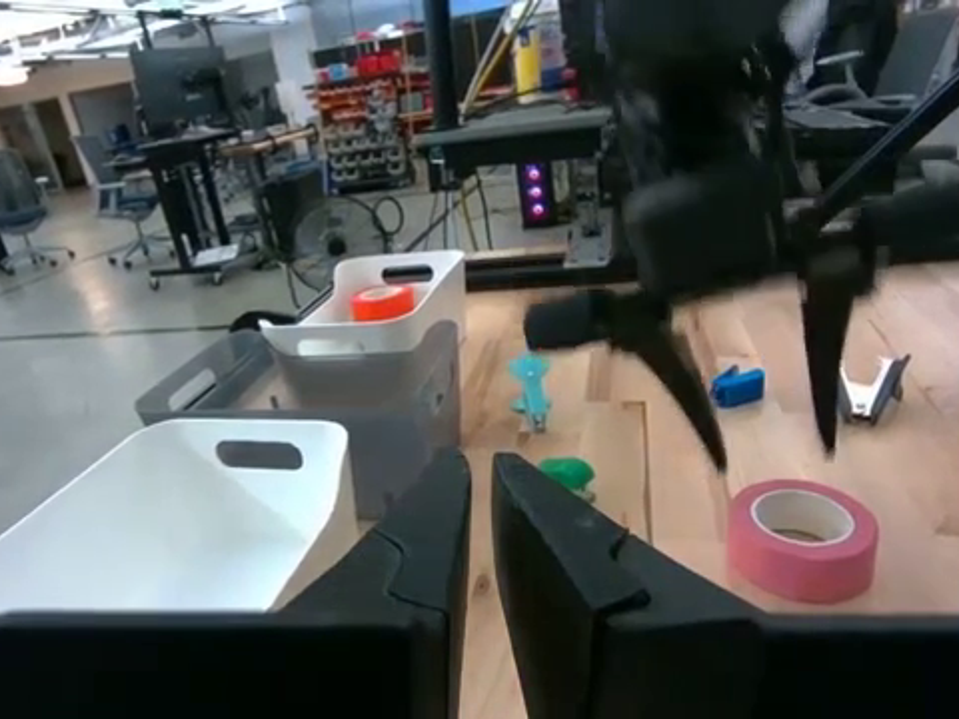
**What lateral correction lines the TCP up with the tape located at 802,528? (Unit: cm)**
right 19 cm

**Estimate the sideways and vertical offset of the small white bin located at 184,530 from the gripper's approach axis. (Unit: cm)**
left 16 cm and down 19 cm

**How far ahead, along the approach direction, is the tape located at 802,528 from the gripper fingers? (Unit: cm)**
about 19 cm

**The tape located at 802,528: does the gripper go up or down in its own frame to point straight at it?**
down

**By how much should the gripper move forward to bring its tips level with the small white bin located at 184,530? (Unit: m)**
about 0.26 m

